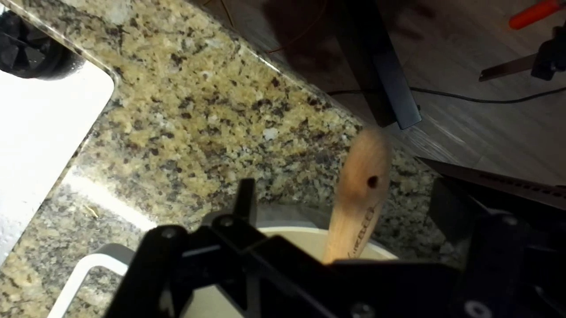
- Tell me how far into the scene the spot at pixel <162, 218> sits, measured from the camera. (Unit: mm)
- It's 292 millimeters away.
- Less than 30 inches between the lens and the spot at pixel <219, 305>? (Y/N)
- Y.
